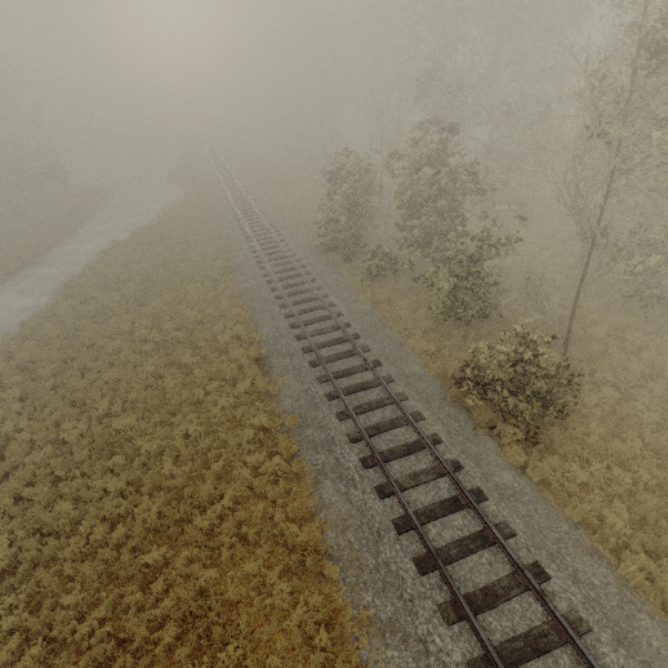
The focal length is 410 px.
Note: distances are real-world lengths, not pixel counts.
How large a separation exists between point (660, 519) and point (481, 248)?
8736 millimetres

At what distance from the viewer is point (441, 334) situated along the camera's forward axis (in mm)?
18294

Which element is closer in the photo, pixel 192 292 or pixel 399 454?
pixel 399 454

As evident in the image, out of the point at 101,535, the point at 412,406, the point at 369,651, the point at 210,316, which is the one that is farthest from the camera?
the point at 210,316

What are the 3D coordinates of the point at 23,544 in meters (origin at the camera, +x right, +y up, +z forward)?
(-8.64, -5.82, 11.44)

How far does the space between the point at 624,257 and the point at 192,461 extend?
1827 cm

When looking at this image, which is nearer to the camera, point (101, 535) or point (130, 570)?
point (130, 570)

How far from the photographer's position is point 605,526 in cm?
1057

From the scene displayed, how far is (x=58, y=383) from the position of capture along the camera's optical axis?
16948mm

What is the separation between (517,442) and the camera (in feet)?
43.1

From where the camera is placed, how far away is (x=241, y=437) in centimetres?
1370

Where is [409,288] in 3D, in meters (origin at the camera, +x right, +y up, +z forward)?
(3.85, 2.44, 21.50)

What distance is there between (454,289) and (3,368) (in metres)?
19.9

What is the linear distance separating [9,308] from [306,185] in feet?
93.0

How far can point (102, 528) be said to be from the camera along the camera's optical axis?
37.6 ft

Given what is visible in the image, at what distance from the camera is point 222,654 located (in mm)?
8673

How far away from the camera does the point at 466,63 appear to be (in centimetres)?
2687

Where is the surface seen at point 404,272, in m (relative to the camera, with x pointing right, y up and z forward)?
(3.93, 3.55, 23.49)

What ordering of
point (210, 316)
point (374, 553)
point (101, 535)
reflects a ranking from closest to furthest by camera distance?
point (374, 553), point (101, 535), point (210, 316)

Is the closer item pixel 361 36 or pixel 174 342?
pixel 174 342

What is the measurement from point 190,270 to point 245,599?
19.6 m

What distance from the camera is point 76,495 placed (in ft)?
40.8
